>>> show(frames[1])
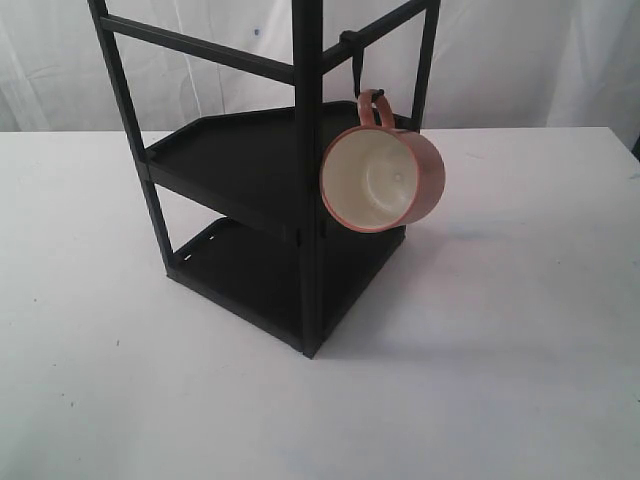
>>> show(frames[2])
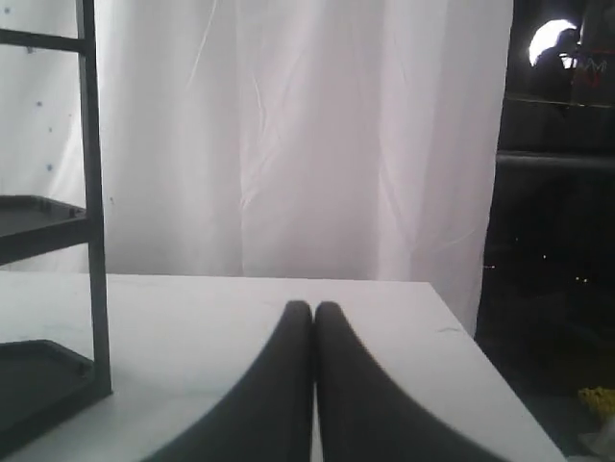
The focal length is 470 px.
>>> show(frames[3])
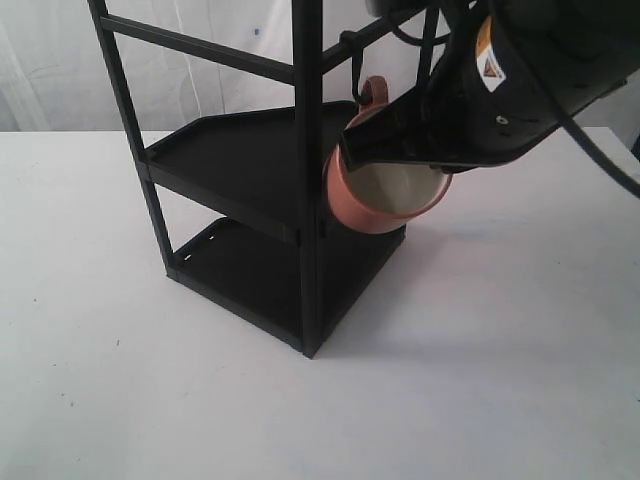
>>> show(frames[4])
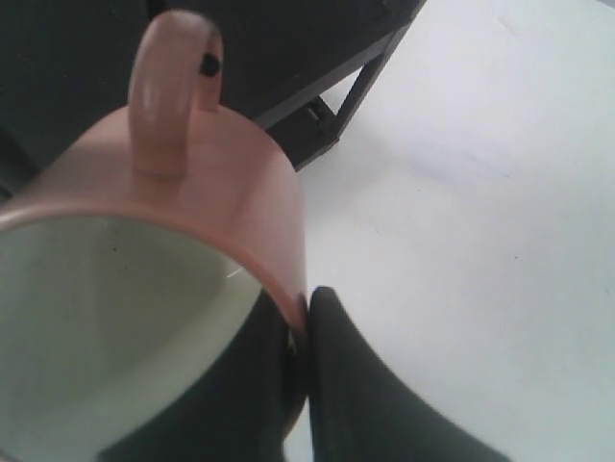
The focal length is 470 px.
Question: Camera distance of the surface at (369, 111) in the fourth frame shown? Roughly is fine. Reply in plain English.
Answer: 462 mm, roughly.

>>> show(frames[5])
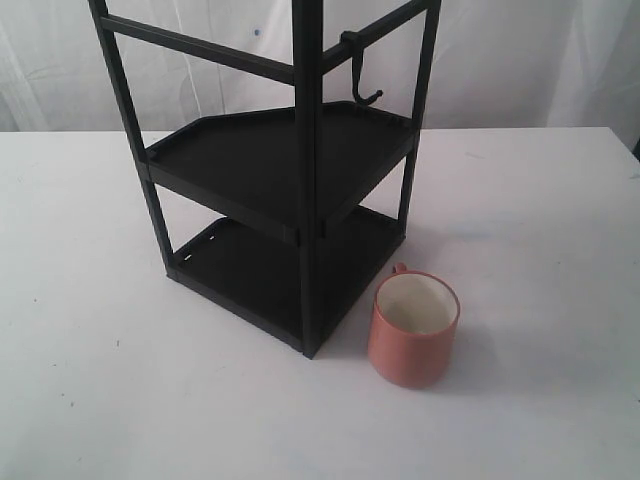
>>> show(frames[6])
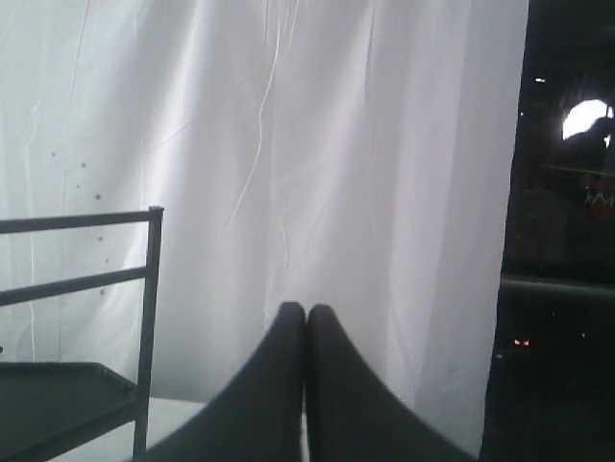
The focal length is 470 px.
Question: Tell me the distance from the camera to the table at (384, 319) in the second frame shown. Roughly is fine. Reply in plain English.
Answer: Approximately 663 mm.

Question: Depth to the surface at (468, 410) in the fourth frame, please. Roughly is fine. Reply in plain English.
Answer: 378 mm.

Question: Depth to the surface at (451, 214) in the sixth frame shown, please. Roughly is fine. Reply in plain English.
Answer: Depth: 876 mm.

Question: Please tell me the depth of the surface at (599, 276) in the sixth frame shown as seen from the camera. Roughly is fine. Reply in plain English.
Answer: Roughly 1191 mm.

